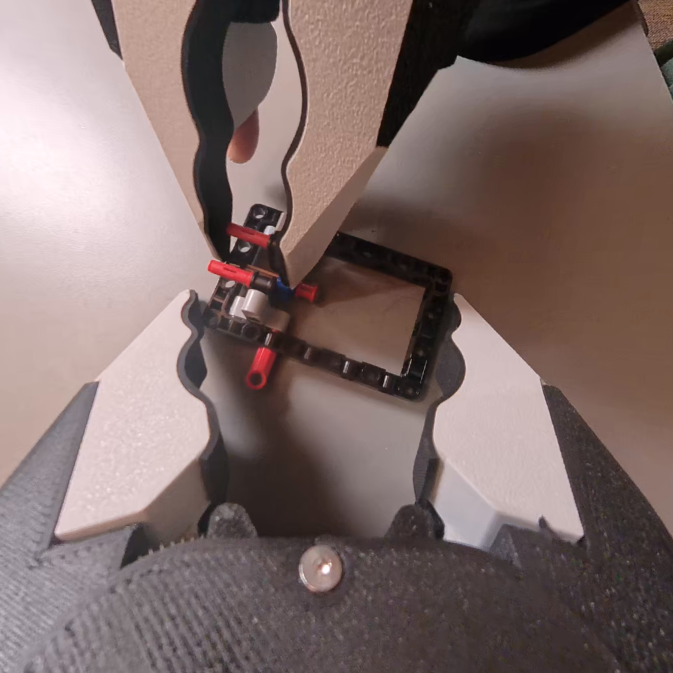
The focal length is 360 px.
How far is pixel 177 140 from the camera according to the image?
0.098 metres

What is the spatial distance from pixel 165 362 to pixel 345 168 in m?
0.068

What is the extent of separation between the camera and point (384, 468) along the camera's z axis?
13.8 centimetres

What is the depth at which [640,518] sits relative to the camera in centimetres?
6.4

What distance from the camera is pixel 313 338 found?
0.482 ft

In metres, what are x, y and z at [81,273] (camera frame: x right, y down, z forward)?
(-0.109, -0.027, 0.147)

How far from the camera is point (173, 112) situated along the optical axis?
0.092 meters

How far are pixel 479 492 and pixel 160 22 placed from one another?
12.1 cm

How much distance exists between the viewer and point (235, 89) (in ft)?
0.364

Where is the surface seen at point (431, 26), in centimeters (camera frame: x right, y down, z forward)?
(1.8, -5.9, 6.7)

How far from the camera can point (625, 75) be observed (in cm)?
18.4

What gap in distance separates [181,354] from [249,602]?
64mm

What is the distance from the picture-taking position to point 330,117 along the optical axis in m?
0.082

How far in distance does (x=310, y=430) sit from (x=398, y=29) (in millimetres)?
122

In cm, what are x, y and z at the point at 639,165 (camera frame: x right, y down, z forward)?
(14.4, -8.2, 17.3)

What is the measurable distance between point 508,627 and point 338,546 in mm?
23

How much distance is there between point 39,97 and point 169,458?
0.203 m

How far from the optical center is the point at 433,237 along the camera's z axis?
0.525ft
